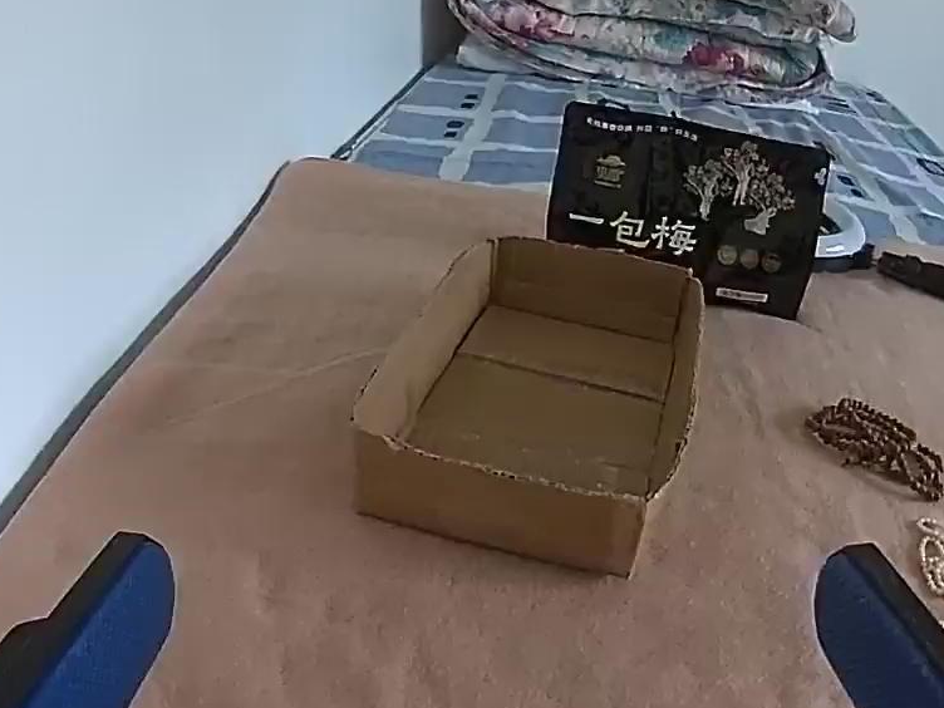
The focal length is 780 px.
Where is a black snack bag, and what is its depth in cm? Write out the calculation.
Location: (724, 202)
Edge pixels: (552, 181), (817, 234)
Apparent span = sqrt((817 - 552)**2 + (234 - 181)**2) = 270 px
Physical span ~ 23.4 cm
Depth = focal length * physical span / apparent span = 780 * 23.4 / 270 = 67.6 cm
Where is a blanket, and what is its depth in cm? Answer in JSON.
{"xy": [697, 4], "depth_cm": 126.6}
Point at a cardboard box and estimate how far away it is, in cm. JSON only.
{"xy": [530, 412], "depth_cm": 50.8}
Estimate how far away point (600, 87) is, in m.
1.329
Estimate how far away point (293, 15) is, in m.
0.755
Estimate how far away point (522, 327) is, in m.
0.596
